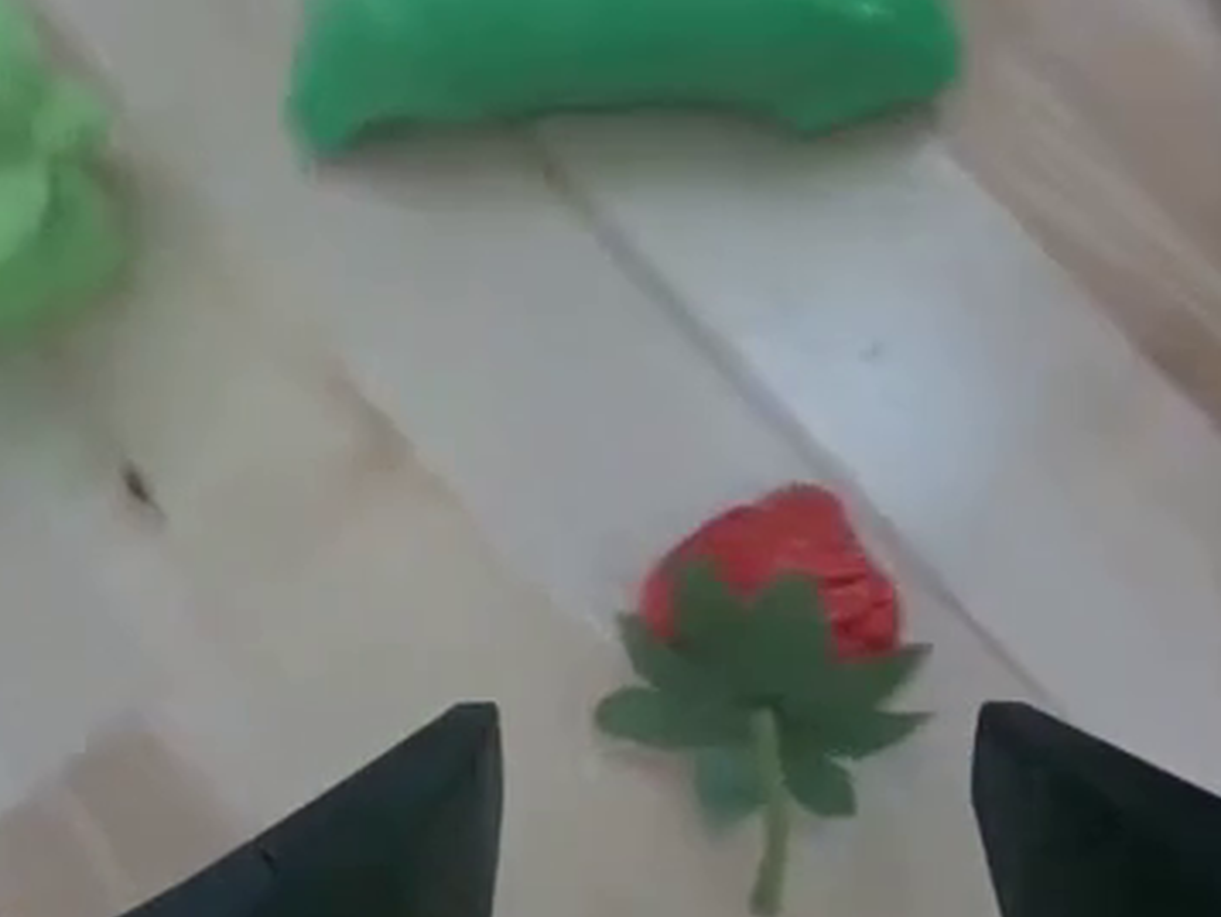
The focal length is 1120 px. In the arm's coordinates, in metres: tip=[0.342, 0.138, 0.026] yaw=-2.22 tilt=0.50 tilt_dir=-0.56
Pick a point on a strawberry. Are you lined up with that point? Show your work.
Strawberry: pixel (764, 648)
Going straight down, the gripper lands at: (737, 739)
Offset right in the picture ≈ 0.003 m
Offset up in the picture ≈ 0.010 m
Picture right, in the arm's axes = (cos(yaw), sin(yaw)) = (cos(-2.22), sin(-2.22)) = (-0.605, -0.797)
Picture up, in the arm's axes = (-sin(yaw), cos(yaw)) = (0.797, -0.605)
Move = offset right * picture right + offset up * picture up = 0.003 * (-0.605, -0.797) + 0.010 * (0.797, -0.605) = (0.006, -0.008) m
New position = tip + move = (0.342, 0.138) + (0.006, -0.008) = (0.348, 0.130) m
Distance to move = sqrt(0.006^2 + (-0.008)^2) = 0.010 m
Lined up (within 0.02 m)? 0.010 < 0.02, so yes
